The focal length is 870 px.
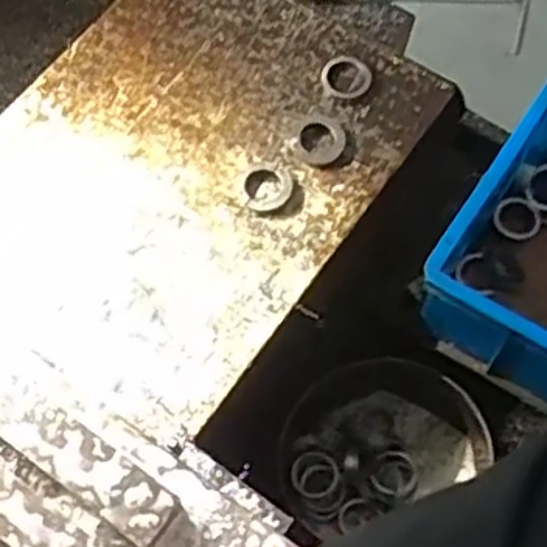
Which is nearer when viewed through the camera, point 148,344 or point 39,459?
point 39,459

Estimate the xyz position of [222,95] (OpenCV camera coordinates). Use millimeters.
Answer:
(-46, -161, 788)

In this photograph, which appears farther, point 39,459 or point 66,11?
point 66,11

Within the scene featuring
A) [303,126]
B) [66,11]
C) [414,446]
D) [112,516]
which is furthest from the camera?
[66,11]

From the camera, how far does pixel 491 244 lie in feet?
2.732

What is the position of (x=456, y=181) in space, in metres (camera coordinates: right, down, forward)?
(0.193, -0.098, 0.939)

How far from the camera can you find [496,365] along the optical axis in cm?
78.3

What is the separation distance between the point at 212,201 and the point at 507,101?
1.346 m

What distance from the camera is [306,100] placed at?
2.549 feet

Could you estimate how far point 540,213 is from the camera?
2.795 feet

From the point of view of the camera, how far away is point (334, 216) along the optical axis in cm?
73.5

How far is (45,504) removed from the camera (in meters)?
0.556

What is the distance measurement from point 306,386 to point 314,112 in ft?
0.873

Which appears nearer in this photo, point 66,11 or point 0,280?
point 0,280

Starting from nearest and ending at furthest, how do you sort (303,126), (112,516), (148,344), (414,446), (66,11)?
(112,516), (148,344), (303,126), (414,446), (66,11)

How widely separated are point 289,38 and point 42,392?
0.406 meters

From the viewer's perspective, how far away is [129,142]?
2.502 ft

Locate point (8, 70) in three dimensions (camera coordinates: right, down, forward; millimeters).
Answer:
(-321, -246, 1040)

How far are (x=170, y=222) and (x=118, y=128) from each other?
110mm

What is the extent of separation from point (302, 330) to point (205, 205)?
0.545 ft

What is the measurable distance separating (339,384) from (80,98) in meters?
0.367

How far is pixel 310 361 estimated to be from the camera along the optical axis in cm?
84.1

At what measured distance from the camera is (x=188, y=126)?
0.772m
